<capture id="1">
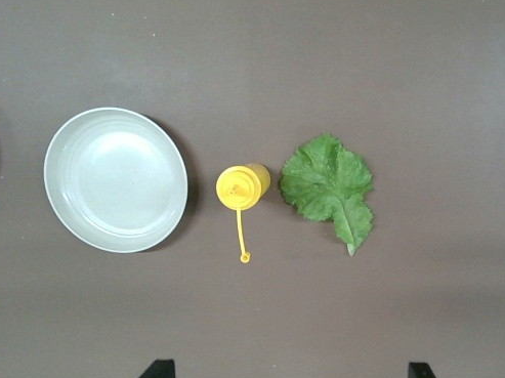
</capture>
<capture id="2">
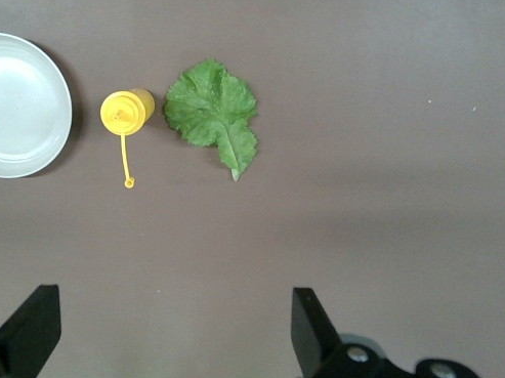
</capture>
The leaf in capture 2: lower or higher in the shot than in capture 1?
higher

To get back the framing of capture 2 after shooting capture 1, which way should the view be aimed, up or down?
down

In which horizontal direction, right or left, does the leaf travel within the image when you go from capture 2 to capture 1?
right

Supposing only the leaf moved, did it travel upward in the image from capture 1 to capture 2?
yes

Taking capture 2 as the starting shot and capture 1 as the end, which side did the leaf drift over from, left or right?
left

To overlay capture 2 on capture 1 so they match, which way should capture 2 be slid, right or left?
right

